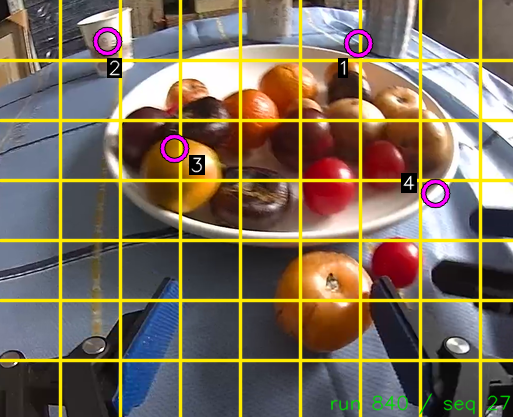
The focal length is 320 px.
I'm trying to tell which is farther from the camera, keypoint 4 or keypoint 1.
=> keypoint 1
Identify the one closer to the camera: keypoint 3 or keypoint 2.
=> keypoint 3
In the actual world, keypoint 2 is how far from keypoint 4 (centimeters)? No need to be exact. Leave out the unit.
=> 40
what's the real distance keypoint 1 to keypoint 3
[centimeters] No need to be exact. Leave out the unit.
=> 40
